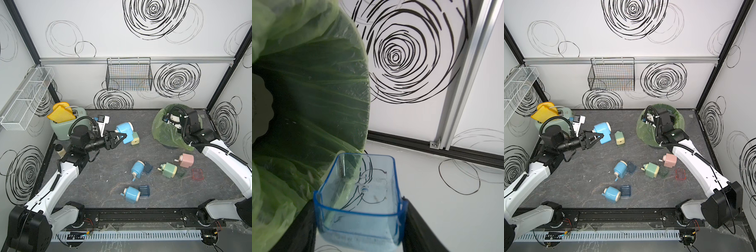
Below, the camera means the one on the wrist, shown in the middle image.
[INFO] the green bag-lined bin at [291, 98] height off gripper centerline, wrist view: 1.0cm up
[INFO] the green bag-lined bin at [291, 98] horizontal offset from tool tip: 13.0cm to the left
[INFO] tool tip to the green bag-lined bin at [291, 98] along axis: 20.1cm
